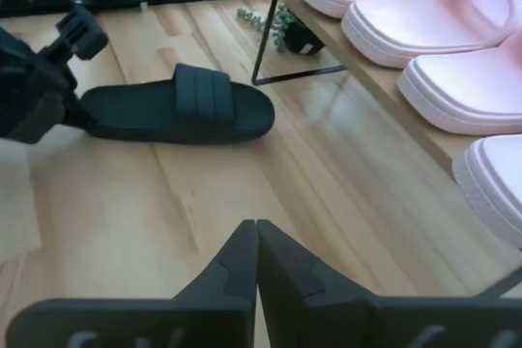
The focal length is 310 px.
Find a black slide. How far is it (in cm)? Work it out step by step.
Pixel: (196, 107)
Edge pixels: (177, 64), (177, 142)
Span in pixels = 142 - 64 = 78 px
Real span: about 9.8 cm
Depth = focal length * real span / span in pixels = 310 * 9.8 / 78 = 38.9 cm
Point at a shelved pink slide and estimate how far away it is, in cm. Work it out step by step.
Pixel: (497, 168)
Edge pixels: (496, 136), (496, 235)
Span in pixels = 235 - 136 = 99 px
Real span: about 6.6 cm
Depth = focal length * real span / span in pixels = 310 * 6.6 / 99 = 20.7 cm
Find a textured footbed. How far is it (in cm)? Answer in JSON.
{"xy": [131, 109], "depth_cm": 38.5}
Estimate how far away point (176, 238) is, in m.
0.328
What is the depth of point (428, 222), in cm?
38.0
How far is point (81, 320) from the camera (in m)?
0.034
